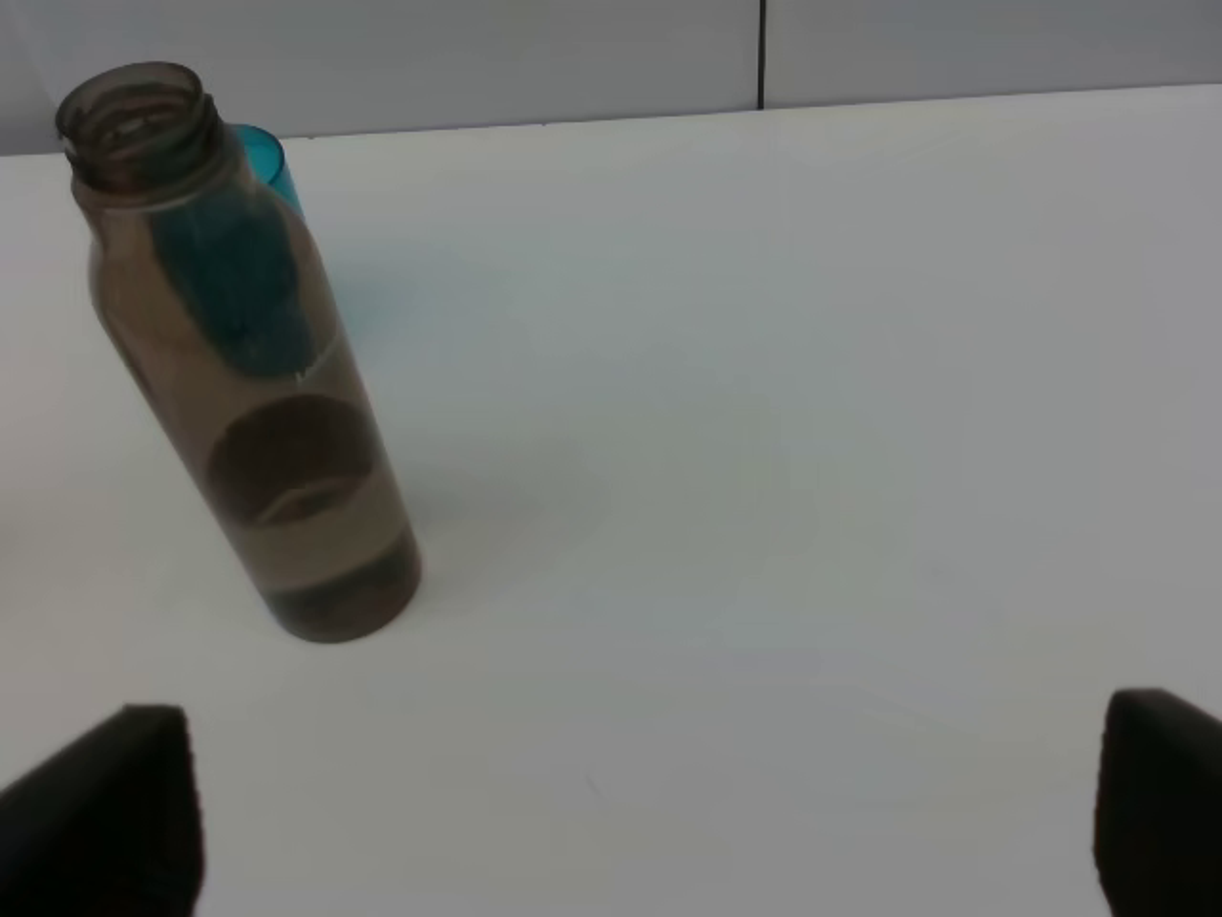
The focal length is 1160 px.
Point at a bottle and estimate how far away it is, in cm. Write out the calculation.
Pixel: (251, 383)
Opposite edges: (141, 386), (339, 317)
Apparent size = sqrt((339 - 141)^2 + (386 - 317)^2) = 210 px
Actual size: about 5.8 cm
Depth = focal length * actual size / apparent size = 1160 * 5.8 / 210 = 32.0 cm
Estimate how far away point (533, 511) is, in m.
0.470
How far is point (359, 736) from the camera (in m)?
0.409
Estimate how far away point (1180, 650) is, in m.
0.421
